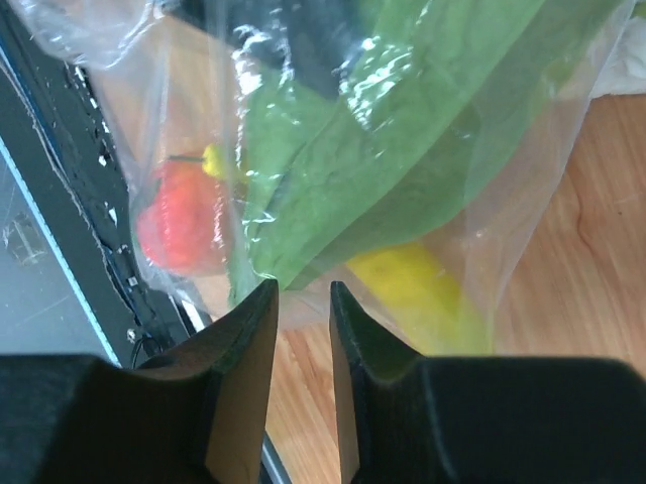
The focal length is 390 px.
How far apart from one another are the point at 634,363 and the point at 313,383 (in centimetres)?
18.9

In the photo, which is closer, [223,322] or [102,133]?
[223,322]

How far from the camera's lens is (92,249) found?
33.2 centimetres

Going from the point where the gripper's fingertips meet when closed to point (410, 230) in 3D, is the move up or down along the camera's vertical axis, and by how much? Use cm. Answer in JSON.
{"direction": "up", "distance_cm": 2.4}

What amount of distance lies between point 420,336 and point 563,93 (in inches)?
5.32

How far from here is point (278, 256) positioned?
6.89 inches

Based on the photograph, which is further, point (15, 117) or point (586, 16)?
point (15, 117)

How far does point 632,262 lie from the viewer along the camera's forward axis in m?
0.18

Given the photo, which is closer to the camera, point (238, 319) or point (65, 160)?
point (238, 319)

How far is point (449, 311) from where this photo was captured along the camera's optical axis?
0.679 ft

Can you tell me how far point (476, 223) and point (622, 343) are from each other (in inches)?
3.70

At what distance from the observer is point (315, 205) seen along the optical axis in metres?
0.17

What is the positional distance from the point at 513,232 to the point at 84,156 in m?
0.31

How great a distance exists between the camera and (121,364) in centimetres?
35.9

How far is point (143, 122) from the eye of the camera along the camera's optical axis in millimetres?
276

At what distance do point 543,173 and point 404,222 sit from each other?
2.94 inches

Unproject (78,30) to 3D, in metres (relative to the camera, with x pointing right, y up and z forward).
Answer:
(-0.171, 0.148, 0.274)

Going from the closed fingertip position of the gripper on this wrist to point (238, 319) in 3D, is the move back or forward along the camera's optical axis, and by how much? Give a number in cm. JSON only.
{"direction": "back", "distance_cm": 4.6}

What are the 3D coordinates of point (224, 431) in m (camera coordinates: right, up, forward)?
(-0.017, -0.033, 0.068)

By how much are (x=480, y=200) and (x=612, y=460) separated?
183 mm

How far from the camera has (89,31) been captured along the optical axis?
27.1 centimetres

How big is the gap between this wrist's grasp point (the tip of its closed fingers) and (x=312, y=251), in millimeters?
25

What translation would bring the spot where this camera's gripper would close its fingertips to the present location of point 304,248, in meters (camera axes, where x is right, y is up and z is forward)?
(0.000, 0.016, 0.021)

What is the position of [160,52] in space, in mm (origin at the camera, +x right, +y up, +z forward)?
(-102, 120, 249)

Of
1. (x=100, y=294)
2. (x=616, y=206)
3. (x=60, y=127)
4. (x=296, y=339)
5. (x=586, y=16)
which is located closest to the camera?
(x=586, y=16)

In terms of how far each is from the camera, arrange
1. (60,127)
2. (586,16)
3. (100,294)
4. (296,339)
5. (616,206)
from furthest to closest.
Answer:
(100,294), (60,127), (296,339), (616,206), (586,16)

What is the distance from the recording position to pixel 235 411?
0.07 m
